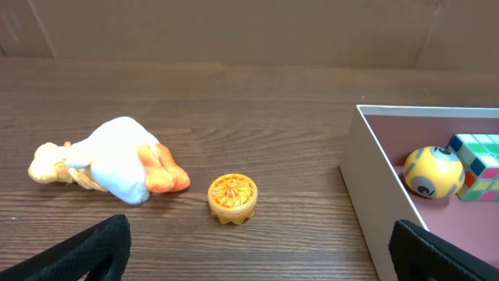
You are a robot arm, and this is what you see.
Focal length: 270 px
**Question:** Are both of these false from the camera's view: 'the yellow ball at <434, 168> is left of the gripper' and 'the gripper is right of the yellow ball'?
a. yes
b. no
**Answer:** a.

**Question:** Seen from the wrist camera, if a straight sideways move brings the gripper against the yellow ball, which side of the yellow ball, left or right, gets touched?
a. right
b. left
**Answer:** b.

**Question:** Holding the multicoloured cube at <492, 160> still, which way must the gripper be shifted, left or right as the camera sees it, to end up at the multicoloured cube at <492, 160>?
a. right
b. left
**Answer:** a.

